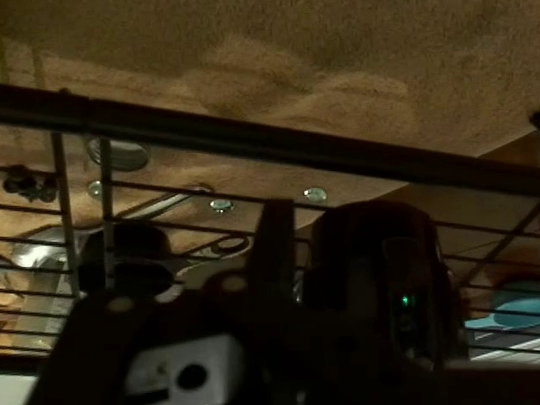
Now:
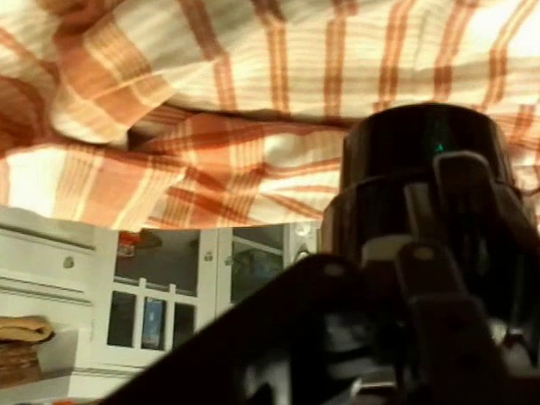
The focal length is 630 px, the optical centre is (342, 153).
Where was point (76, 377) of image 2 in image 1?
out of view
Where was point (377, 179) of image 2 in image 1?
moved
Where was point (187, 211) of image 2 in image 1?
out of view
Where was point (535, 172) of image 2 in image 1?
out of view
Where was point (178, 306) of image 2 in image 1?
out of view
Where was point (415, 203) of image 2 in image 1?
on the gripper
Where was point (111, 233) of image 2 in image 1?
out of view
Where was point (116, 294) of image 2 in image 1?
out of view
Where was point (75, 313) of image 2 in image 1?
out of view
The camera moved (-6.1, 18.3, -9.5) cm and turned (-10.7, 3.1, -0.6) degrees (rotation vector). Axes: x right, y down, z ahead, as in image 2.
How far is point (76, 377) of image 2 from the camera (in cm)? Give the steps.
Match in image 1: out of view, so can't triangulate
Depth by eye ~ 188.6 cm
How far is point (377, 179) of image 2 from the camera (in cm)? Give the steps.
Match in image 1: it moved, so can't triangulate
Depth by eye ~ 16.6 cm
